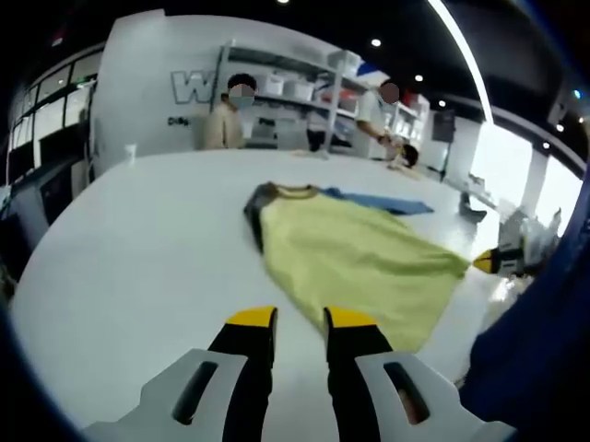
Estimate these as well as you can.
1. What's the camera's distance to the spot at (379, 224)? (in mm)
400 millimetres
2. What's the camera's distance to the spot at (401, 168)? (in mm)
1366 millimetres
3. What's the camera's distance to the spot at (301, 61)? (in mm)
1852 millimetres
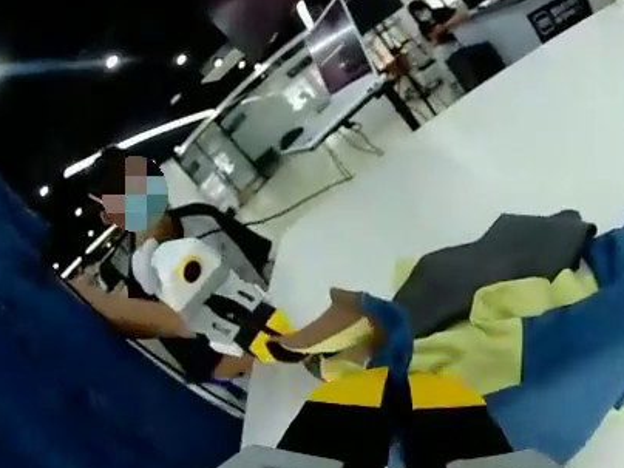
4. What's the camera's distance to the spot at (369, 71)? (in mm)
711 millimetres
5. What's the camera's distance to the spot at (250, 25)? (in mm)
844 millimetres
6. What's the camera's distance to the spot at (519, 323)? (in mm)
152 millimetres
